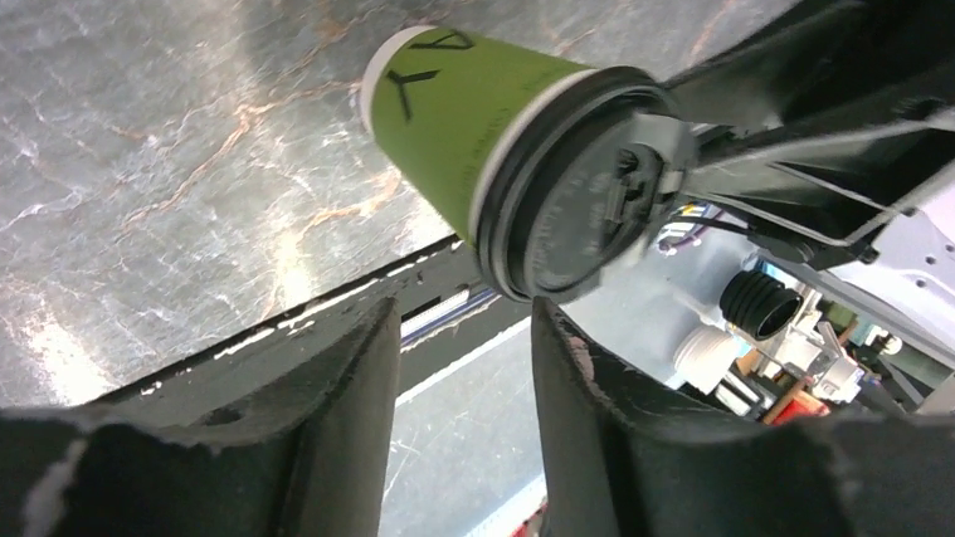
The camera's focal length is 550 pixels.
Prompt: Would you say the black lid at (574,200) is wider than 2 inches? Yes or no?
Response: yes

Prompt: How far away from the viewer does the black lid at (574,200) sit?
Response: 7 inches, roughly.

